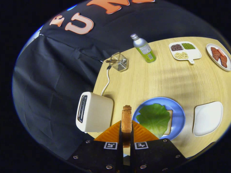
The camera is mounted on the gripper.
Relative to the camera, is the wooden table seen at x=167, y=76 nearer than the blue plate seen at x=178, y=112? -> No
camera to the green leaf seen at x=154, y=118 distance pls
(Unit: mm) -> 234
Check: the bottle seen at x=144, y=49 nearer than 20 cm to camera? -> No
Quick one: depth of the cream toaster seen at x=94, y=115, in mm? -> 332
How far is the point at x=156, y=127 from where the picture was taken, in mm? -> 212
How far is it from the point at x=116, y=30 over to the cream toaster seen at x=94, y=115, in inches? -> 27.4
